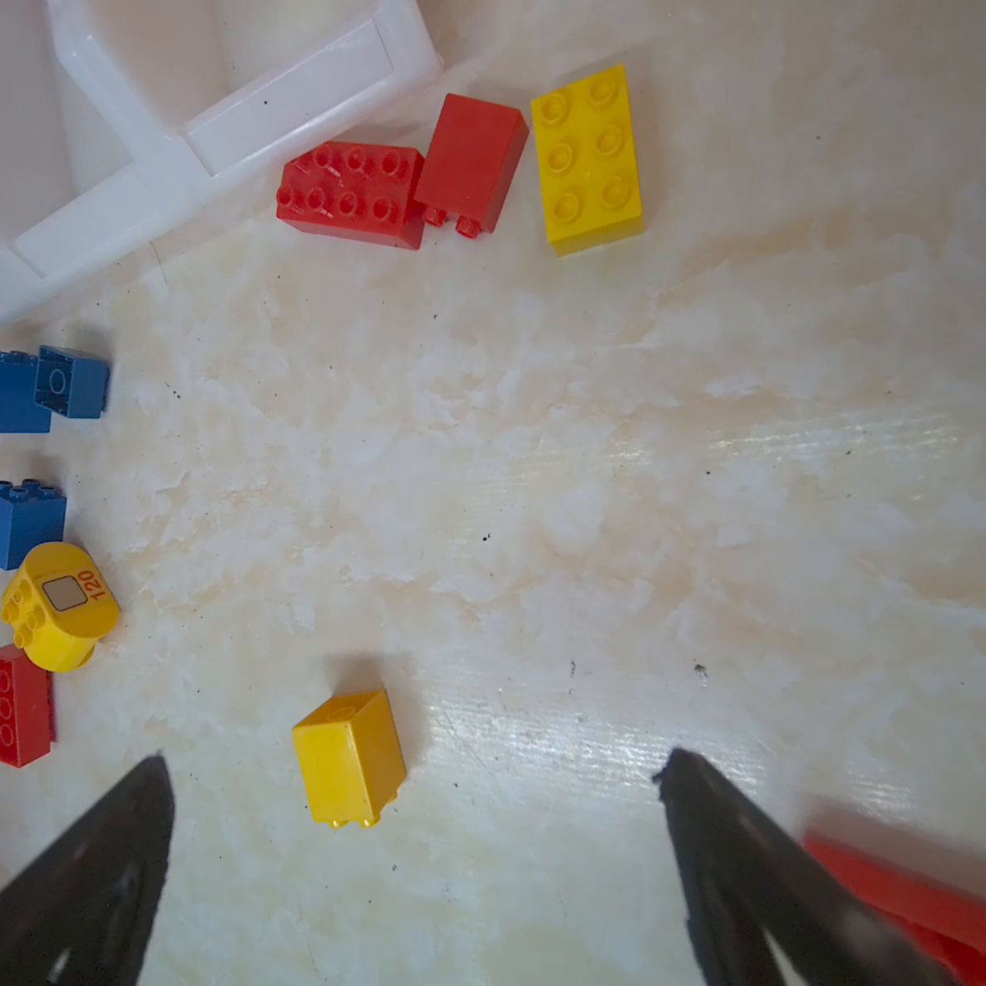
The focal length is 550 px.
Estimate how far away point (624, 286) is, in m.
0.207
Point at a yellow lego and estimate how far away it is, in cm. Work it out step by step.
Position in the image: (593, 210)
Edge pixels: (539, 167), (635, 155)
Size in the image = sqrt((635 - 539)**2 + (167 - 155)**2) = 97 px
True size ~ 3.2 cm
Depth = focal length * true size / size in the image = 550 * 3.2 / 97 = 18.1 cm
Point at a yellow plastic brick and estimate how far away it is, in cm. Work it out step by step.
Position in the image: (57, 607)
Edge pixels: (16, 573), (99, 639)
Size in the image = sqrt((99 - 16)**2 + (639 - 573)**2) = 106 px
True size ~ 5.6 cm
Depth = focal length * true size / size in the image = 550 * 5.6 / 106 = 29.1 cm
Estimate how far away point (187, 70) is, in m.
0.241
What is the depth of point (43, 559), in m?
0.315
